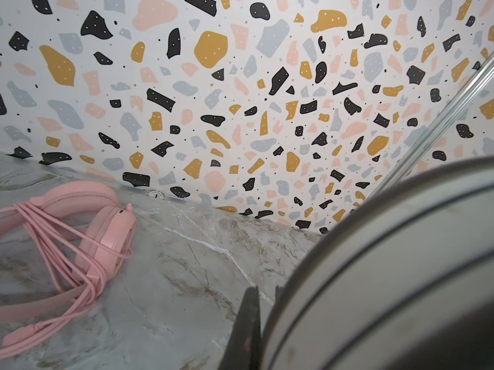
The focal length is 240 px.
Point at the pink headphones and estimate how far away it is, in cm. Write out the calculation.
Position in the image: (101, 251)
Endpoints: (3, 208), (51, 335)
Size in the image = sqrt((51 - 3)**2 + (335 - 208)**2) = 136 px
Real size ~ 17.5 cm
Distance from the camera = focal length * real size / size in the image = 240 * 17.5 / 136 = 30.9 cm
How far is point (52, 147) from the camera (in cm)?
47.5
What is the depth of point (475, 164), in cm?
6.3
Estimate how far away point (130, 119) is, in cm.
48.7
